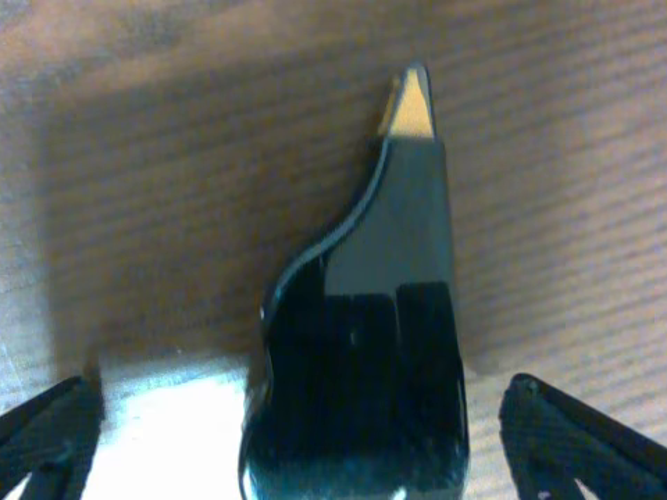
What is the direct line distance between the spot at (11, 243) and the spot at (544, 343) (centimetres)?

approx 11.8 centimetres

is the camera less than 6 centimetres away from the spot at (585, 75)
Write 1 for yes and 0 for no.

0

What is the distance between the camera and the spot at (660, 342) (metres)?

About 0.115 metres.

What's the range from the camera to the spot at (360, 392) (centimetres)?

The camera is 8.5 centimetres from the spot at (360, 392).

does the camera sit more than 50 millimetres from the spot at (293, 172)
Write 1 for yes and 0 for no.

1

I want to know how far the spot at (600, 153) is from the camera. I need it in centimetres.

It's about 10.2 centimetres away.

